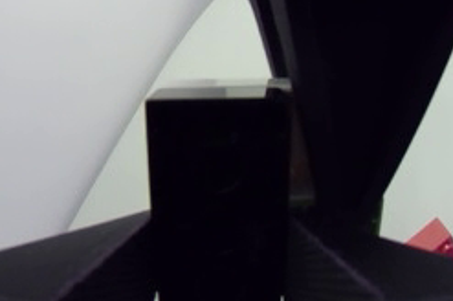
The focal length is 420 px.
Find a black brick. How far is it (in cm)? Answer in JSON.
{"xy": [220, 177], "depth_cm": 8.9}
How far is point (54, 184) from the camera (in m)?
0.694
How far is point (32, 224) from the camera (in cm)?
66.0
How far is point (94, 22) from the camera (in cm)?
77.2
